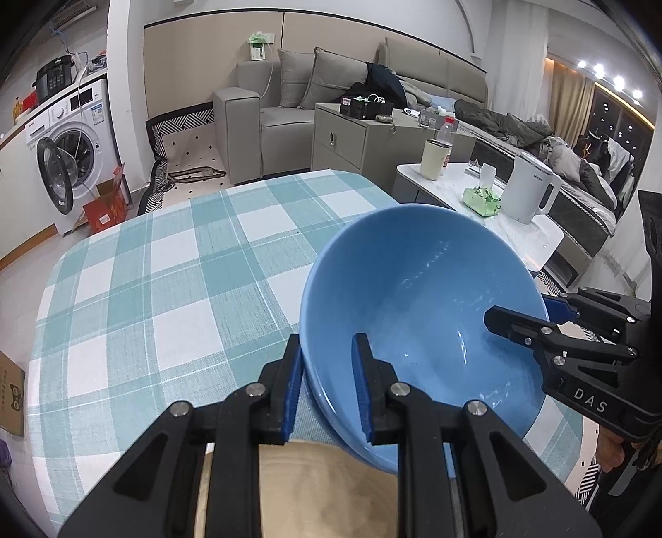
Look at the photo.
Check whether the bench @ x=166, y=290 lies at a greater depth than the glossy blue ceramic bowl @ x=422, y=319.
yep
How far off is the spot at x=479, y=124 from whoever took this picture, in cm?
The spot at x=479, y=124 sits about 151.9 centimeters away.
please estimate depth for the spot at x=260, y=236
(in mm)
About 355 millimeters from the camera.
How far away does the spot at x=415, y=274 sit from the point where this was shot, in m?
The spot at x=415, y=274 sits about 0.186 meters away.
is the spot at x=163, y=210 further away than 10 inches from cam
yep
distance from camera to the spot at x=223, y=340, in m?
The depth is 0.239 meters.
